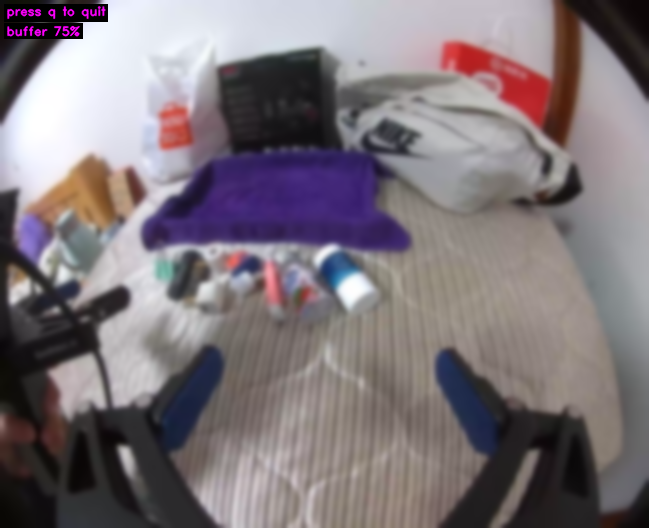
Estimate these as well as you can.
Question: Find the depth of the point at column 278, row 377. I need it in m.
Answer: 0.209

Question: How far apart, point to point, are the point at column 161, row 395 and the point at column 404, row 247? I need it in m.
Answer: 0.286

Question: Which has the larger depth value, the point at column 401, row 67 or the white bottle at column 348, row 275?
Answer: point at column 401, row 67

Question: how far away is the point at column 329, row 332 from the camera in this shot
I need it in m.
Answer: 0.237

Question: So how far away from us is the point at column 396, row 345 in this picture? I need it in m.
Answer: 0.223

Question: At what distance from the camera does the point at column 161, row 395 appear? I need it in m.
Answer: 0.064

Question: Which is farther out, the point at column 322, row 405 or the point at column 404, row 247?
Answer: point at column 404, row 247

